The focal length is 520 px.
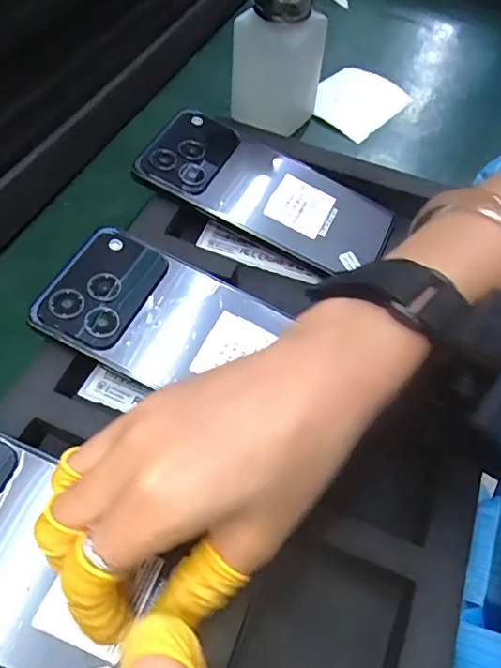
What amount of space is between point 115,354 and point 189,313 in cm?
4.4

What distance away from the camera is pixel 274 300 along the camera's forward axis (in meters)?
0.322

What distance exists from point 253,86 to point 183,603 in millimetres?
344

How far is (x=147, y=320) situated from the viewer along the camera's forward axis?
0.891 ft

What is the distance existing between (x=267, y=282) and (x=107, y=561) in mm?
203

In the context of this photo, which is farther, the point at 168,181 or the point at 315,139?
the point at 315,139

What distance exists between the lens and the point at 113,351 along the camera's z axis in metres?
0.258

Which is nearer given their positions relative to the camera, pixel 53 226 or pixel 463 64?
pixel 53 226

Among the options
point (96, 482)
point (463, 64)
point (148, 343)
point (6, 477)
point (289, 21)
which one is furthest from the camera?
point (463, 64)

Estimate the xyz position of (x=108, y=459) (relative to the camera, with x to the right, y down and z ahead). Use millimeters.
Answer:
(-48, 42, 177)

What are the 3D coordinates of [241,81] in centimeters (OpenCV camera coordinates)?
(-0.7, -18.8, 38.9)

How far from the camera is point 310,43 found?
0.367 metres

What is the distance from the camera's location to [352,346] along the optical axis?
184 millimetres

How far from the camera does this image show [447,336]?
18.5 cm

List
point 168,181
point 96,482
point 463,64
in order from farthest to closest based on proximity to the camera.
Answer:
point 463,64
point 168,181
point 96,482

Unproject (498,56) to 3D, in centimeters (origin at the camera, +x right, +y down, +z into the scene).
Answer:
(25.2, -28.2, 53.2)

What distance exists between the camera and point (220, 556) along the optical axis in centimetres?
17.9

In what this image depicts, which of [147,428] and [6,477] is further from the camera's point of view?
[6,477]

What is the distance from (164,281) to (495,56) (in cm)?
46.0

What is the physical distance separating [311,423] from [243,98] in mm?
309

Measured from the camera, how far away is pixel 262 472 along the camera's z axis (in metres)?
0.165

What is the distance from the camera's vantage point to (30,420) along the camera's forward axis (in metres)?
0.243

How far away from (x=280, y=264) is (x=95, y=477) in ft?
0.625
